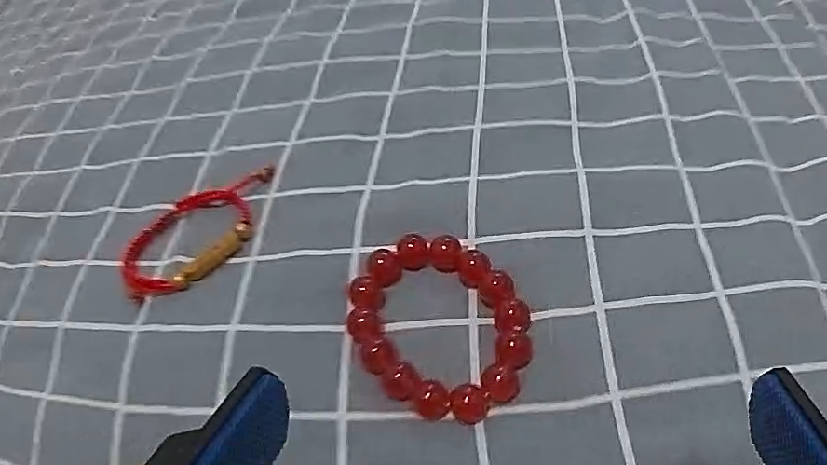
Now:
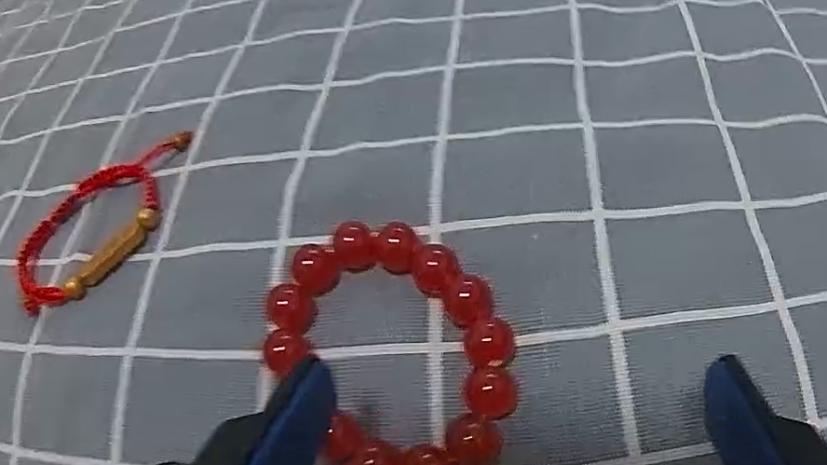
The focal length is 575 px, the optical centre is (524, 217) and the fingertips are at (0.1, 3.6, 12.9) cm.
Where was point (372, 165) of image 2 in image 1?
[422, 196]
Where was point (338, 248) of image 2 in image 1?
[401, 252]
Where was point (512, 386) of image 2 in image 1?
[529, 344]
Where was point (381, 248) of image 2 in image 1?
[433, 253]
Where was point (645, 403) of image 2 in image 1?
[622, 359]
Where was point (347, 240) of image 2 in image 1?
[409, 247]
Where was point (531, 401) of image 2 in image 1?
[543, 357]
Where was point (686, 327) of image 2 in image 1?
[651, 305]
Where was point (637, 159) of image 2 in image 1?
[618, 194]
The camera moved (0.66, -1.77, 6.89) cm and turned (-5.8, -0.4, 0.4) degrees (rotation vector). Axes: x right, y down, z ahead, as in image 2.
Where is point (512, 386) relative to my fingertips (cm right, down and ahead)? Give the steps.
Match in image 1: (529, 344)
Lens distortion: small
With the camera's turn undone = (529, 344) rotated by (5.8, 0.4, -0.4) degrees = (534, 284)
Shift in y = 284 - 386 = -102 px
Pixels from centre = 284 - 217 = 67 px
Depth = (focal length * move down - pixels from centre * move ahead) / shift = (575 * (-1.77) - 67 * 6.89) / (-102) = (-1017.75 - 461.63) / (-102) = -1479.38 / (-102) = 14.5 cm
Right of the camera = (x - centre x) * depth / focal length = (512 - 524) * 14.5 / 575 = -0.3 cm
Down from the camera = (y - centre y) * depth / focal length = (386 - 217) * 14.5 / 575 = 4.3 cm
Offset = (right, down, depth) - fingertips = (-0.3, 4.3, 14.5) - (0.1, 3.6, 12.9) = (-0.4, 0.7, 1.6) cm
Between the fingers? maybe
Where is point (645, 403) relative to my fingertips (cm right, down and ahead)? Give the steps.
Match in image 1: (622, 359)
Lens distortion: small
With the camera's turn undone = (622, 359) rotated by (5.8, 0.4, -0.4) degrees = (625, 298)
Shift in y = 298 - 403 = -105 px
Pixels from centre = 298 - 217 = 81 px
Depth = (focal length * move down - pixels from centre * move ahead) / shift = (575 * (-1.77) - 81 * 6.89) / (-105) = (-1017.75 - 558.09) / (-105) = -1575.84 / (-105) = 15.0 cm
Right of the camera: about 3.3 cm
Down from the camera: about 5.1 cm
Offset = (right, down, depth) - fingertips = (3.3, 5.1, 15.0) - (0.1, 3.6, 12.9) = (3.2, 1.5, 2.1) cm
Between the fingers? no
